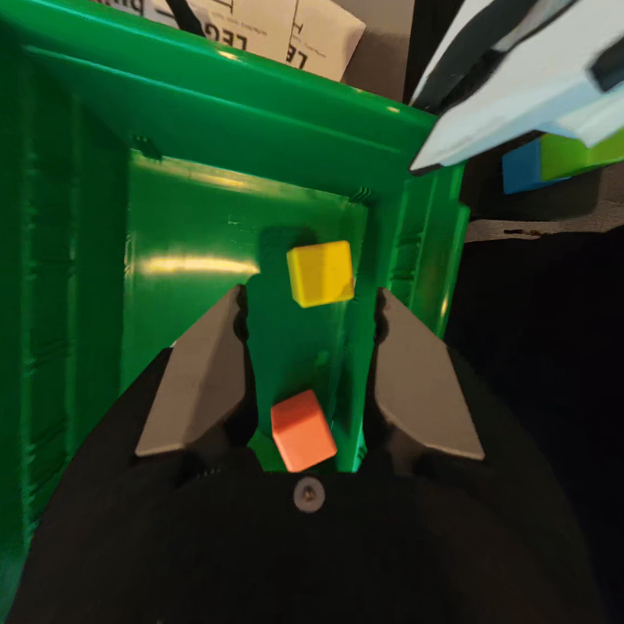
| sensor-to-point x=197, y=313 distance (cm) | 21.2 |
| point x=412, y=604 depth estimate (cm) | 3.8 |
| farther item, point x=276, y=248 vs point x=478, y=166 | point x=478, y=166 |
